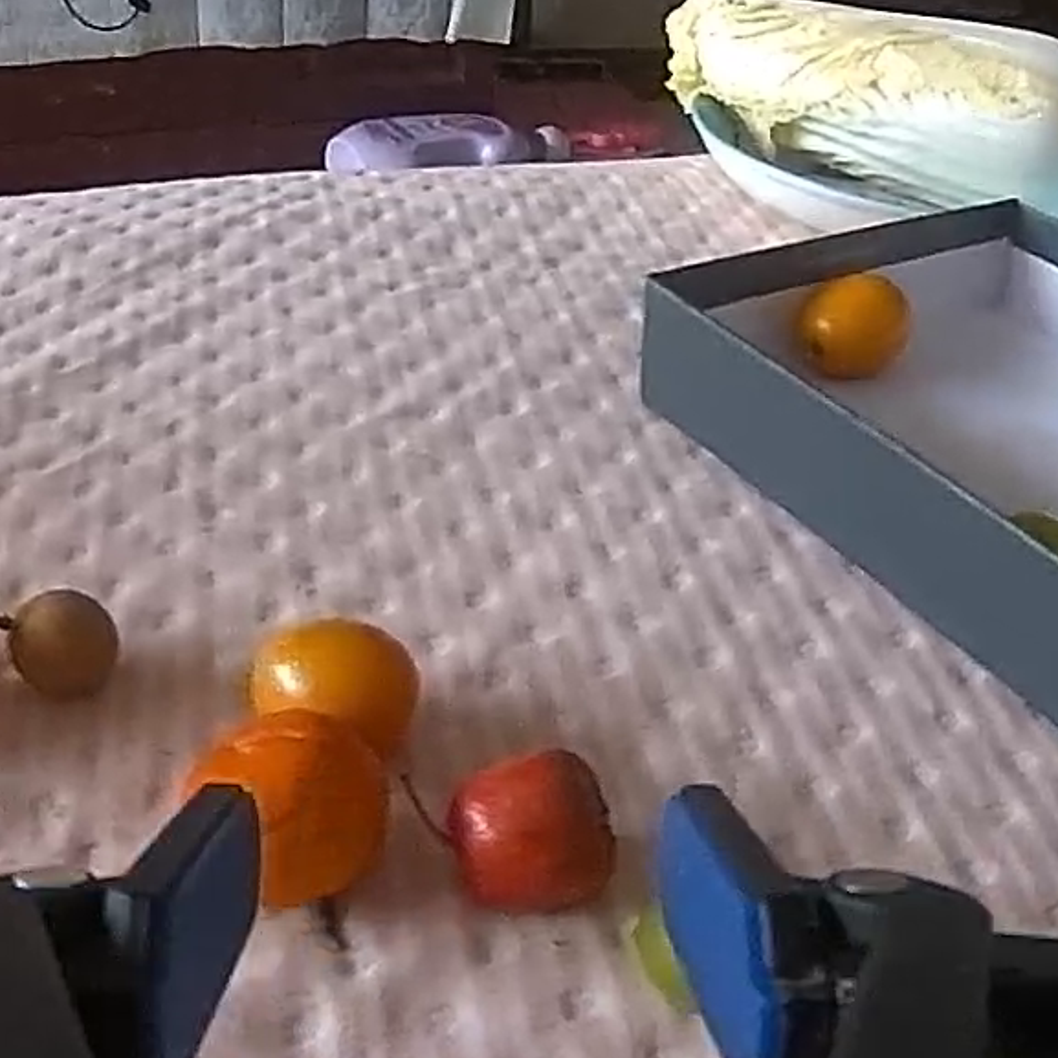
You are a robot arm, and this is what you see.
If you guide a person sharing the camera's view toward the yellow-orange fruit @ (336, 681) by clock directions, with 12 straight ahead, is it closer to 3 o'clock or 9 o'clock?
9 o'clock

In the image, which direction should the yellow-orange fruit @ (336, 681) be nudged to increase its distance from the red fruit @ (530, 829), right or left?
left

